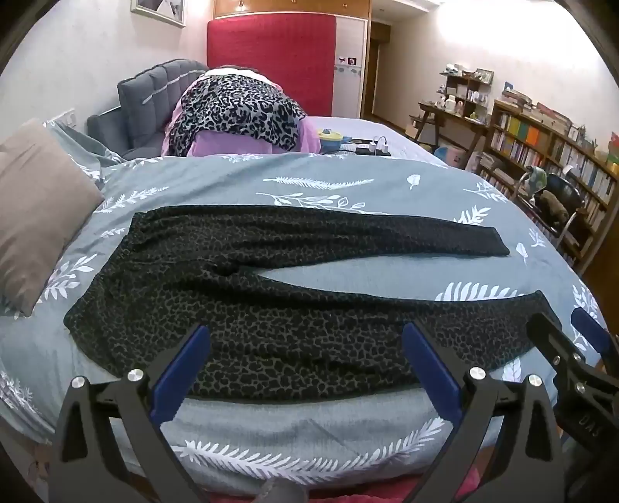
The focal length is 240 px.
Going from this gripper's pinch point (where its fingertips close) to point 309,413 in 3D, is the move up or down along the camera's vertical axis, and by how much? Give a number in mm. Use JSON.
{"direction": "down", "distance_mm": 130}

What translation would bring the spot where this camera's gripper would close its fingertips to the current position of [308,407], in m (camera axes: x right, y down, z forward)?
(0.003, 0.126, 0.087)

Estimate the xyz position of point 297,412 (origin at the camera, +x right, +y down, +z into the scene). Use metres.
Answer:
(-0.009, 0.164, 0.212)

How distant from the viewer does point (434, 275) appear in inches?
15.58

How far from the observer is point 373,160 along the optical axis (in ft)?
2.399

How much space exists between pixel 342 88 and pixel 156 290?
3987 millimetres

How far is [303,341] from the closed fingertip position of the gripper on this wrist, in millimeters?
171

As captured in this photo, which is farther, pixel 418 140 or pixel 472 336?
pixel 418 140

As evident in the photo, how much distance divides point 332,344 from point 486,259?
42.5 centimetres

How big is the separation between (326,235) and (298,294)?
14.4 cm

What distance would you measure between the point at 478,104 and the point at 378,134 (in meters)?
1.637

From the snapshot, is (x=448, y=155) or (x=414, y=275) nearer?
(x=414, y=275)

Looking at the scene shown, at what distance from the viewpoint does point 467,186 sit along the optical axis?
0.691 meters

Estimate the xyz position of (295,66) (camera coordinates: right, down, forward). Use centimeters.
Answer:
(-14.5, -258.7, 249.0)

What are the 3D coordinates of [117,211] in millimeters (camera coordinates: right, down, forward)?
(-489, -115, 468)

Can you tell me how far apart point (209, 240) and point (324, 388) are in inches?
12.59

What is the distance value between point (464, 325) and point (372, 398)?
190mm

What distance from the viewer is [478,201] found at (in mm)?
636

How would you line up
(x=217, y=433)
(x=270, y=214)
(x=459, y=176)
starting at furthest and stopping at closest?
(x=459, y=176), (x=270, y=214), (x=217, y=433)

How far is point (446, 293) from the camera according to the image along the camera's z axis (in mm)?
364

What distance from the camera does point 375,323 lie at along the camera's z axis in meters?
0.312

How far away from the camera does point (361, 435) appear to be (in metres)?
0.191

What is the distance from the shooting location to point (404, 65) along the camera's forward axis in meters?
3.256

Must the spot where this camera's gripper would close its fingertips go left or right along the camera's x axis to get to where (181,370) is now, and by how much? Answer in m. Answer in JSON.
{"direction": "left", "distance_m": 0.049}

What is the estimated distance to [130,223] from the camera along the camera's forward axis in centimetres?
43.7

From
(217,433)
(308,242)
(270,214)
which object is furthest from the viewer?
(270,214)

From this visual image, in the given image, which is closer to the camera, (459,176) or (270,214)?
(270,214)
